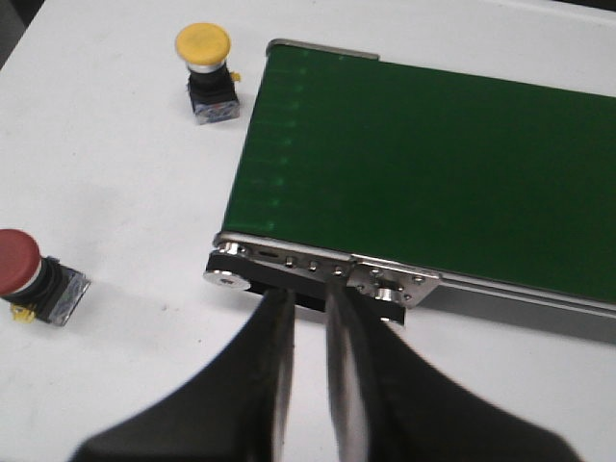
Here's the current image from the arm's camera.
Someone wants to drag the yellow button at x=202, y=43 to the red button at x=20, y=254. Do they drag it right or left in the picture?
left
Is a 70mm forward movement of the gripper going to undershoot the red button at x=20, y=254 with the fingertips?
yes
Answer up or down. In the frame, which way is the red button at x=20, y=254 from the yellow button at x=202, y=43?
down
